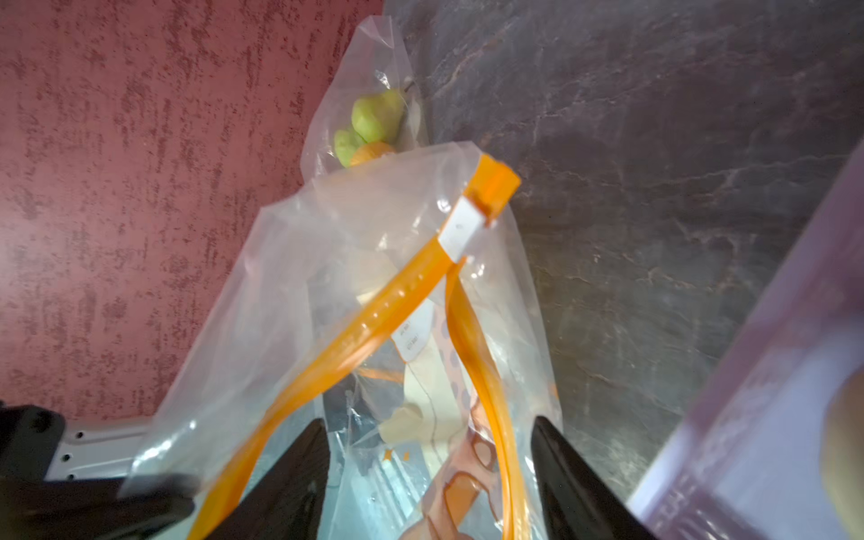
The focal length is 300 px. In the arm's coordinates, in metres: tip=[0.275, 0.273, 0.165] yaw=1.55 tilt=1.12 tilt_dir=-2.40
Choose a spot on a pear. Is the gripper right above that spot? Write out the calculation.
Pear: pixel (379, 109)
Where the gripper would land: (641, 397)
Error right in the image ≈ -0.254 m
Error up in the image ≈ 0.331 m
Image right, in the arm's axes = (cos(yaw), sin(yaw)) = (cos(1.55), sin(1.55)) = (0.021, 1.000)
Image up, in the arm's axes = (-sin(yaw), cos(yaw)) = (-1.000, 0.021)
Move = error right · image right + error up · image up = -0.254 · (0.021, 1.000) + 0.331 · (-1.000, 0.021) = (-0.336, -0.247) m
Target = tip + move = (0.275, 0.273) + (-0.336, -0.247) = (-0.061, 0.026) m
Distance to move = √((-0.336)² + (-0.247)²) = 0.417 m
Lined up (within 0.02 m)? 0.417 ≥ 0.02, so no
